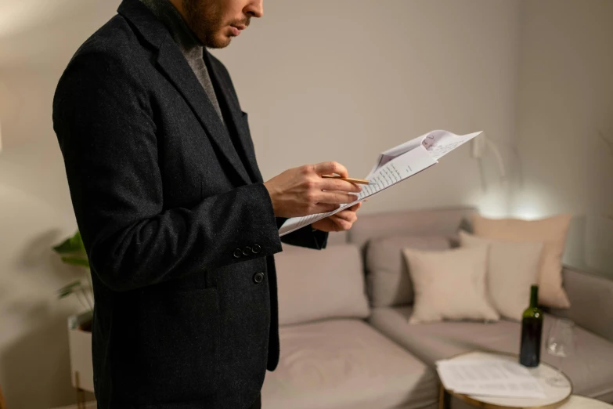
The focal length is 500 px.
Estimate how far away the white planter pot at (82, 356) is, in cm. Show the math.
Edge pixels: (82, 312), (84, 391)
Actual size: about 32.8 cm
Size in pixels = sqrt((84 - 82)^2 + (391 - 312)^2) = 79 px
Distance = focal length * actual size / size in pixels = 500 * 32.8 / 79 = 207.6 cm
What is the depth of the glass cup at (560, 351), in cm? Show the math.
Edge pixels: (559, 318), (559, 386)
Actual size: about 25.3 cm
Size in pixels = 386 - 318 = 68 px
Distance = focal length * actual size / size in pixels = 500 * 25.3 / 68 = 186.0 cm
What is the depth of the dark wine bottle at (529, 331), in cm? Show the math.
Edge pixels: (535, 284), (530, 367)
Actual size: about 30.1 cm
Size in pixels = sqrt((535 - 530)^2 + (367 - 284)^2) = 83 px
Distance = focal length * actual size / size in pixels = 500 * 30.1 / 83 = 181.3 cm
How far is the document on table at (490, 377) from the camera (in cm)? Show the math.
Edge pixels: (438, 375), (537, 378)
Actual size: about 35.0 cm
Size in pixels = sqrt((537 - 438)^2 + (378 - 375)^2) = 99 px
Distance = focal length * actual size / size in pixels = 500 * 35.0 / 99 = 176.8 cm
